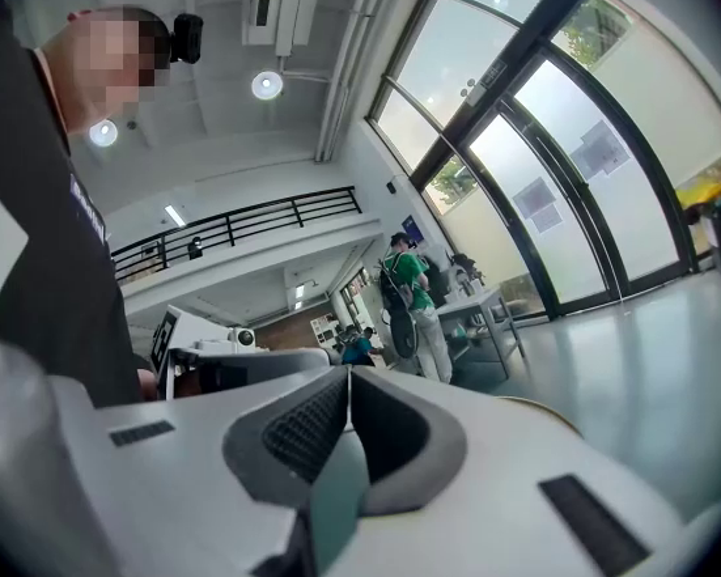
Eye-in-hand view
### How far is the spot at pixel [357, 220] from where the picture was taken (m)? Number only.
3.35

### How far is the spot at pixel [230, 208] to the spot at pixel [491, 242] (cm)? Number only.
419

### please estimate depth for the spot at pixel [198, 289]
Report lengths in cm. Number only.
240

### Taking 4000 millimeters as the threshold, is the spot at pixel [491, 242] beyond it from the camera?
no

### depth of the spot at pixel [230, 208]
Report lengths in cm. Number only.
300

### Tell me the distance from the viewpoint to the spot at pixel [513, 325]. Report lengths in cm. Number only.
158

